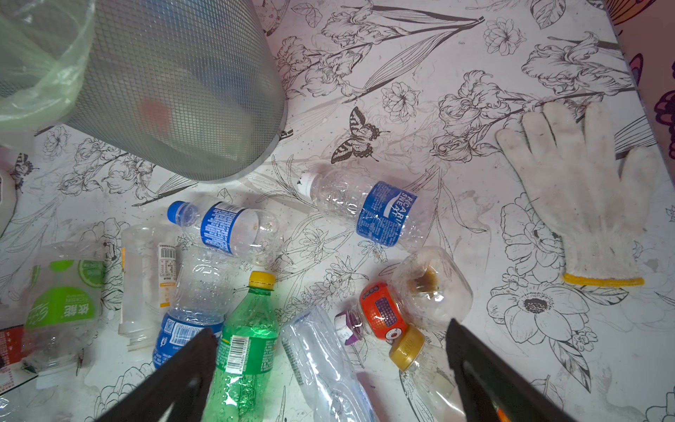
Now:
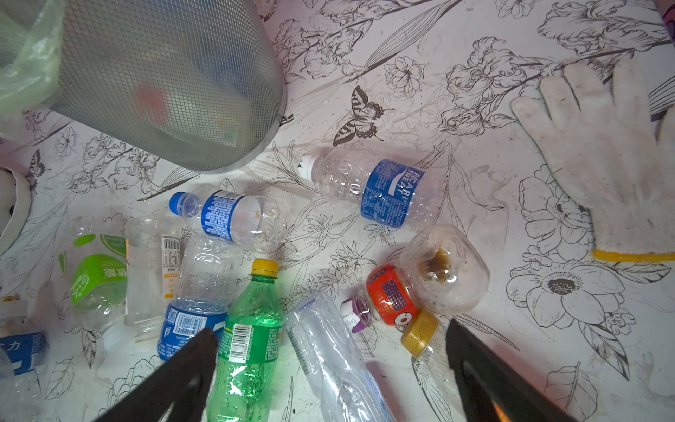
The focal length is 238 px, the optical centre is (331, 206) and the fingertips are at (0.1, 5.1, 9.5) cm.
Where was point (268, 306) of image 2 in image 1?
[264, 317]
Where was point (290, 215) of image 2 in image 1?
[287, 228]
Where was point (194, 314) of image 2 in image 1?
[191, 325]
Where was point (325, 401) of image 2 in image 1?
[317, 409]
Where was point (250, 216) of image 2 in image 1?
[249, 229]
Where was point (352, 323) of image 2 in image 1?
[345, 336]
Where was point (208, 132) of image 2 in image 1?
[210, 145]
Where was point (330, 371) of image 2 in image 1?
[324, 382]
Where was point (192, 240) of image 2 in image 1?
[191, 251]
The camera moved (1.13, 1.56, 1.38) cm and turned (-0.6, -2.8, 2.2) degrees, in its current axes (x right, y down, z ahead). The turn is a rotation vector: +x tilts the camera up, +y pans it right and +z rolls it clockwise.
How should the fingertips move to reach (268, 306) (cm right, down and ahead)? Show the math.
Same point in image 1: (264, 317)
Lens distortion: small
Without the rotation = (264, 317) rotated by (0.6, 2.8, -2.2) degrees = (281, 315)
Parallax in x = 281 − 268 = 13 px
Pixels from centre = 281 − 331 = -50 px
Depth = (focal length × move right − pixels from centre × move ahead) ÷ parallax = (238 × 1.13 − (-50) × 1.38) ÷ 13 = (268.94 − (-69)) ÷ 13 = 337.94 ÷ 13 = 26.0 cm
Right of the camera ≈ -6.9 cm
Down from the camera ≈ 10.2 cm
Offset = (right, down, depth) − fingertips = (-6.9, 10.2, 26.0) − (0.1, 5.1, 9.5) = (-7.0, 5.1, 16.5) cm
Is that point where the fingertips would close? no
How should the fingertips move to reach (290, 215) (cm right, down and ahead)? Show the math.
Same point in image 1: (287, 228)
Lens distortion: small, but non-square pixels can throw off triangulation
Depth by eye ≈ 31.8 cm
Right of the camera = (x − centre x) × depth ÷ focal length = (290 − 331) × 31.8 ÷ 238 = -5.5 cm
Down from the camera = (y − centre y) × depth ÷ focal length = (215 − 206) × 31.8 ÷ 238 = 1.2 cm
Offset = (right, down, depth) − fingertips = (-5.5, 1.2, 31.8) − (0.1, 5.1, 9.5) = (-5.6, -3.9, 22.3) cm
Is that point where the fingertips would close? no
